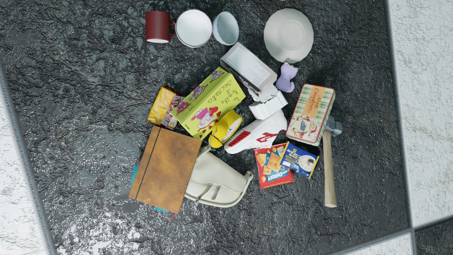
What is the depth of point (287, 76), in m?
1.122
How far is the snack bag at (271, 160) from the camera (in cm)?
115.8
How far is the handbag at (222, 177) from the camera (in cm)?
105.9
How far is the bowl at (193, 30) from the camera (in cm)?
103.1
